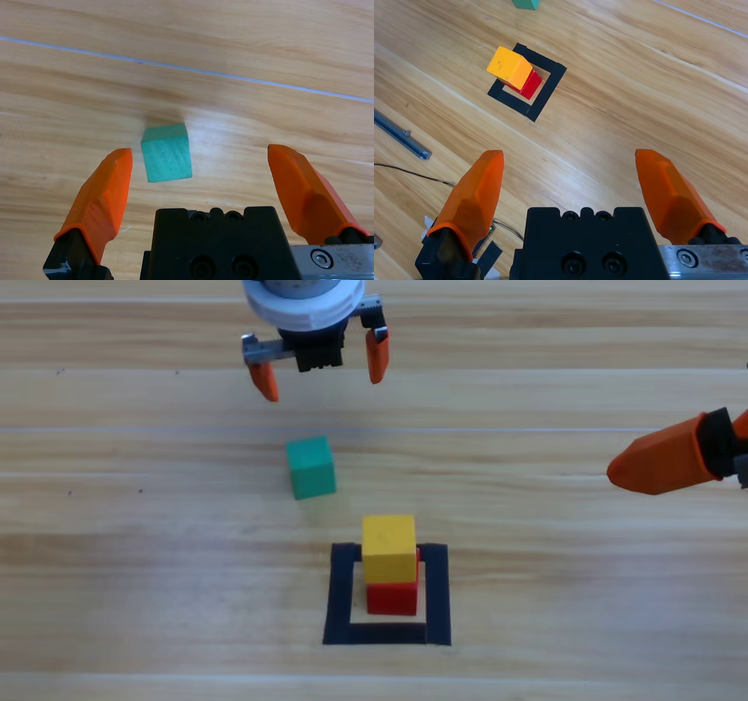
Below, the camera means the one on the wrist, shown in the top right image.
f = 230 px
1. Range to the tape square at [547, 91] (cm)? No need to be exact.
37 cm.
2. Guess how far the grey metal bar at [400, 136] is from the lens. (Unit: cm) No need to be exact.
41 cm.
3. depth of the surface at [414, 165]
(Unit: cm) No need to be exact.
41 cm.
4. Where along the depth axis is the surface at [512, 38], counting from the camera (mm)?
395 mm.
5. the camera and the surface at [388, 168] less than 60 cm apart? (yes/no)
Yes.
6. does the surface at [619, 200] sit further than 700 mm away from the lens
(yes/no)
No.
